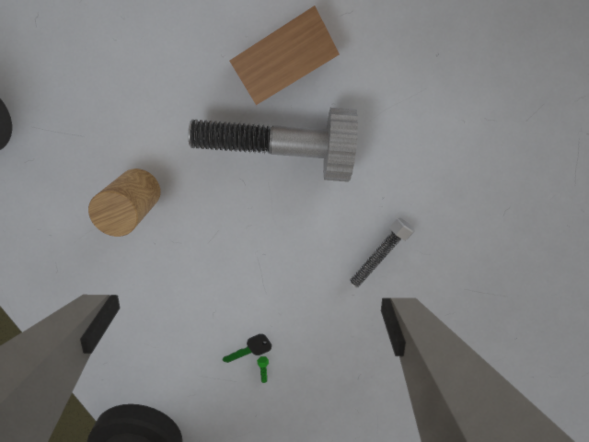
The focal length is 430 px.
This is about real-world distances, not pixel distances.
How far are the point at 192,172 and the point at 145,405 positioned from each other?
0.25 m

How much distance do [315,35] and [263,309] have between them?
0.22m

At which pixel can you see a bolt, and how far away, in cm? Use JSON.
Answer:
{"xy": [287, 140], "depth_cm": 28.0}

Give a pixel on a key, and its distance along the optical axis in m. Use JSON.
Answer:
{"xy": [251, 347], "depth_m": 0.388}

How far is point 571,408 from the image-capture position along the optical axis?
41.2cm

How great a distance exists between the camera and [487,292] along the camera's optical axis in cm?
36.2

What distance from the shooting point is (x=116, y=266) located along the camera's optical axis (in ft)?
1.19

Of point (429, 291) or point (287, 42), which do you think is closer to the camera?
point (287, 42)

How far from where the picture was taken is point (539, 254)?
1.136 feet

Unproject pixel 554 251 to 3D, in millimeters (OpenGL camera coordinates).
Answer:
(207, -25, -345)

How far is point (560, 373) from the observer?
39.5 cm

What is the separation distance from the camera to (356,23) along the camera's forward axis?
0.923 feet

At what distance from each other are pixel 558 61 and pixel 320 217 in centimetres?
19.3

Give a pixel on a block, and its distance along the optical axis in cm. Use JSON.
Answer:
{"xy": [284, 55], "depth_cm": 26.8}

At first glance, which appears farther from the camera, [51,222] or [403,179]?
[51,222]

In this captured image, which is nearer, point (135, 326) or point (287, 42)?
point (287, 42)

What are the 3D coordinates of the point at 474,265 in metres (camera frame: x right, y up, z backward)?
(0.146, -0.036, -0.352)

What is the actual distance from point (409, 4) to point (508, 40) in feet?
0.23

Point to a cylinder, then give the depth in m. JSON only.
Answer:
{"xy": [124, 203], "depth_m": 0.282}

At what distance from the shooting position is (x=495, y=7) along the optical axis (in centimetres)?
27.6

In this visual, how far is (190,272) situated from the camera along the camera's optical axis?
1.186 ft
